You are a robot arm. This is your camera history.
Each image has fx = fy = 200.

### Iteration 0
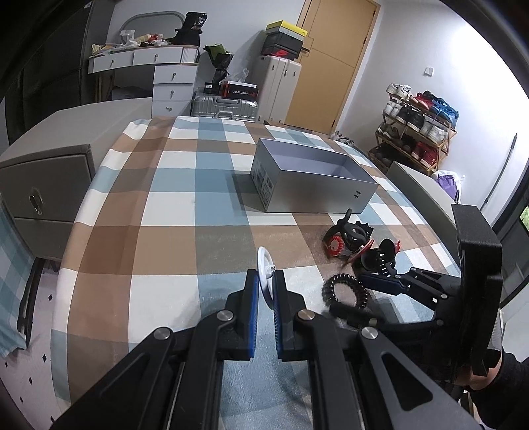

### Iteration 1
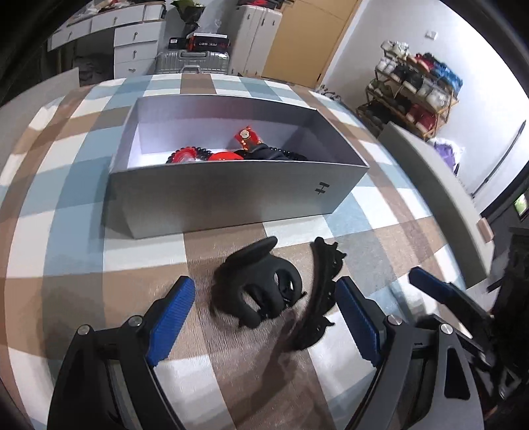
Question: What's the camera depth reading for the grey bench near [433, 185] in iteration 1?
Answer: ~308 mm

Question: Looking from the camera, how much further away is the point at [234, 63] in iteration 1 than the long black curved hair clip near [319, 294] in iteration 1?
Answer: ~982 mm

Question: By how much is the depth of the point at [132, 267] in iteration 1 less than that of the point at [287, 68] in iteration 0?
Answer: 1148 mm

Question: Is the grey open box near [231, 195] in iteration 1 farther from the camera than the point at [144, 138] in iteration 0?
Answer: No

